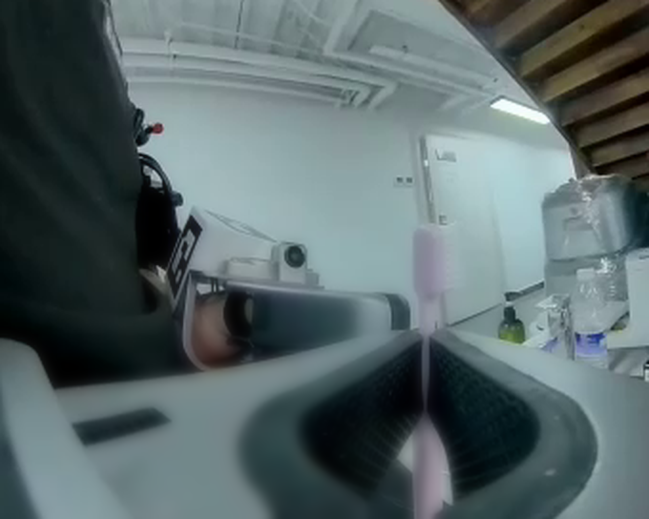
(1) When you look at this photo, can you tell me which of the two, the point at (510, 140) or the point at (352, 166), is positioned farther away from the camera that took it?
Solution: point at (510, 140)
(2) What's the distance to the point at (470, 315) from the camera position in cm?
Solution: 276
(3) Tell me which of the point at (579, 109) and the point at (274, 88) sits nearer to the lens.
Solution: point at (579, 109)
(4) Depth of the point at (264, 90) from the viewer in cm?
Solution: 227
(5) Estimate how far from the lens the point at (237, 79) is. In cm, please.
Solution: 218
